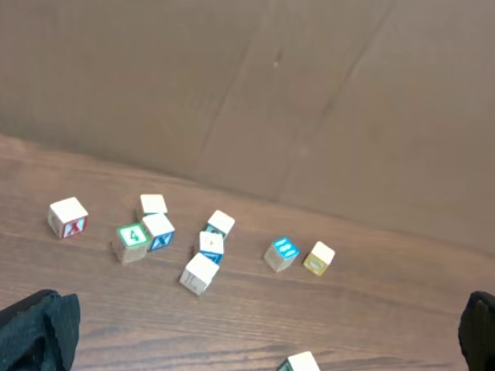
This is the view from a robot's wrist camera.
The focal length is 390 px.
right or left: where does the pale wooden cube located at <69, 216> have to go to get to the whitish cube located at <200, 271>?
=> right
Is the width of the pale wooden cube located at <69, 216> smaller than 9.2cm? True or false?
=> true
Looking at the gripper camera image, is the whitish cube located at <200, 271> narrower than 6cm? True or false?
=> true
